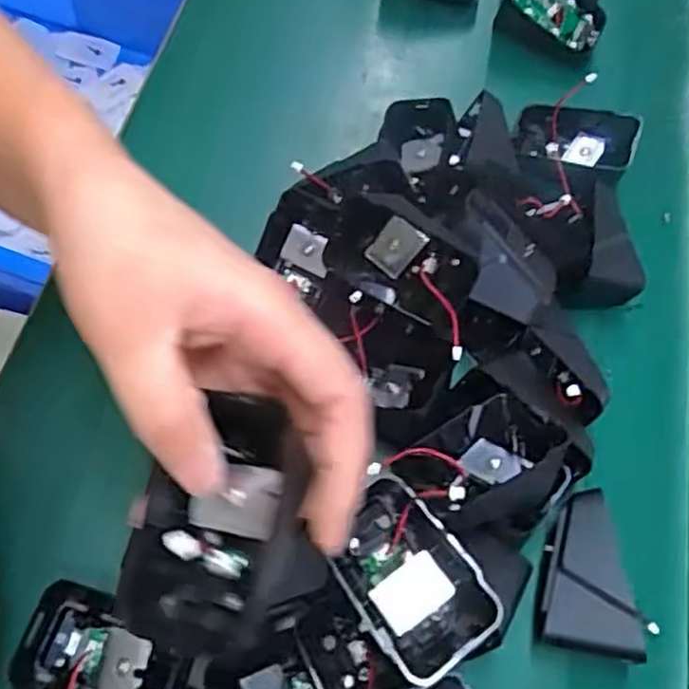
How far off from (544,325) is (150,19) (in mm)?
643

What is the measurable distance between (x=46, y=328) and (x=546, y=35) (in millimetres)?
367

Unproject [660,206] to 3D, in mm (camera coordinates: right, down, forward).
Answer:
(189, -84, 444)

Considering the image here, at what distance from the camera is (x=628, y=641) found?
31.1 centimetres

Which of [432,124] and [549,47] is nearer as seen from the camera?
[432,124]

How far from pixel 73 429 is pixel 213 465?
0.175 meters

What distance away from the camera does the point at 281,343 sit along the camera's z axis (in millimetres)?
214

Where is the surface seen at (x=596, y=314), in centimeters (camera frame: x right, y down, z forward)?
(13.9, -1.8, 41.5)

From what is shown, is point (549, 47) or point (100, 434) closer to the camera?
point (100, 434)

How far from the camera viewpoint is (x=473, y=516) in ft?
0.993

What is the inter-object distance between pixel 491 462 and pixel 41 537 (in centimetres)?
22.1

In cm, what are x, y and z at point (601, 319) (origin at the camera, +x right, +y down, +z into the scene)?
(14.2, -1.5, 41.6)

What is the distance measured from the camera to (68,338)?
344 mm

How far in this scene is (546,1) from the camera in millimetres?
476

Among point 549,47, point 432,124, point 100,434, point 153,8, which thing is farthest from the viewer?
point 153,8

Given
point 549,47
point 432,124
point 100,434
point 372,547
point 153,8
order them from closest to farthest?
point 372,547
point 100,434
point 432,124
point 549,47
point 153,8

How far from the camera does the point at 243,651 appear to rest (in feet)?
1.018

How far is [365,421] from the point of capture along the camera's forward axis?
8.76 inches

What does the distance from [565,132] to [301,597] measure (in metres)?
0.311

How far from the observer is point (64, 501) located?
1.206 feet

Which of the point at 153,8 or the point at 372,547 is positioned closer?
the point at 372,547

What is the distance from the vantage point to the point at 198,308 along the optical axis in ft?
0.685

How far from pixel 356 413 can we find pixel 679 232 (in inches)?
12.16
